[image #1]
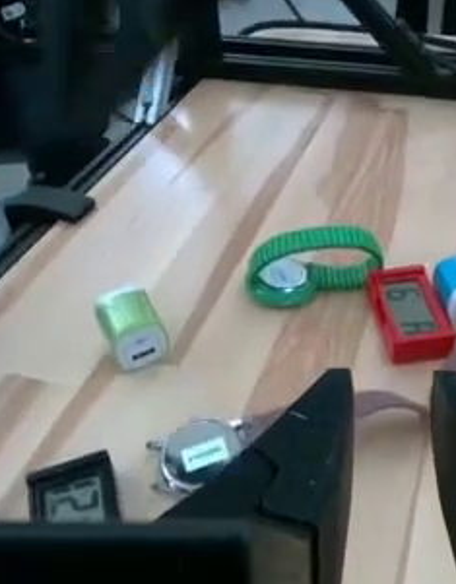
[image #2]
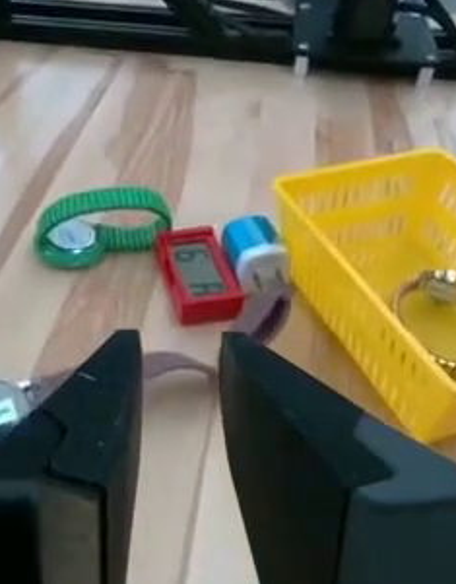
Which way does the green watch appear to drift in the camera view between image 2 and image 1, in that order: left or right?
right
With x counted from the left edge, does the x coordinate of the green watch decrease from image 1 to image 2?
yes
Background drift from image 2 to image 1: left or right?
right
